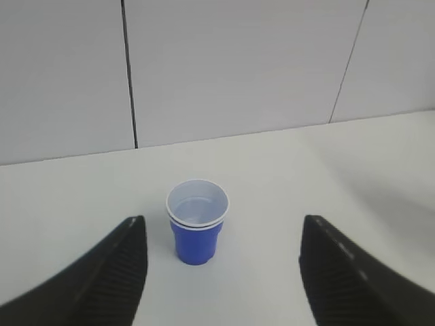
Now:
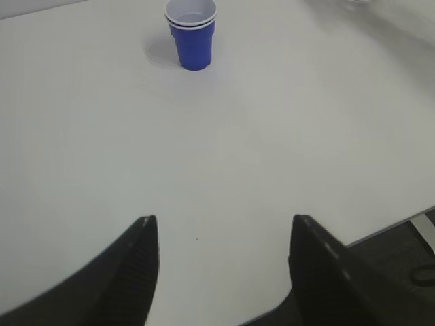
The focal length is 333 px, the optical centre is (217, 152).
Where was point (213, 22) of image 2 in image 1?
[221, 222]
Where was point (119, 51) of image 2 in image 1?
[106, 226]
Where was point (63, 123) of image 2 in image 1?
out of view
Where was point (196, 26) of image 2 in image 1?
[200, 227]
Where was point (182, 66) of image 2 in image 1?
[179, 258]
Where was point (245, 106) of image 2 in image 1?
out of view
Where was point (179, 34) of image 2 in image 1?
[179, 231]
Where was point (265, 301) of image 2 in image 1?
out of view
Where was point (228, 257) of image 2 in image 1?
out of view
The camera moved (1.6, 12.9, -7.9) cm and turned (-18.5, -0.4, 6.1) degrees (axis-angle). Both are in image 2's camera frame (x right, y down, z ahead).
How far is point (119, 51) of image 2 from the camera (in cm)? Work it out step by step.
In image 1: (106, 226)
Lens distortion: small
With the camera's turn undone = (106, 226) rotated by (18.5, 0.4, -6.1) degrees = (114, 128)
Parallax in y = 128 − 51 = 77 px
Pixels from centre = 128 − 152 = -24 px
Depth = (focal length × move down − pixels from centre × move ahead) / parallax = (333 × 12.9 − (-24) × (-7.9)) / 77 = (4295.7 − 189.6) / 77 = 4106.1 / 77 = 53.3 cm
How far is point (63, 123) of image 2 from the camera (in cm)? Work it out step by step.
In image 1: out of view, so can't triangulate
Depth ≈ 45.6 cm
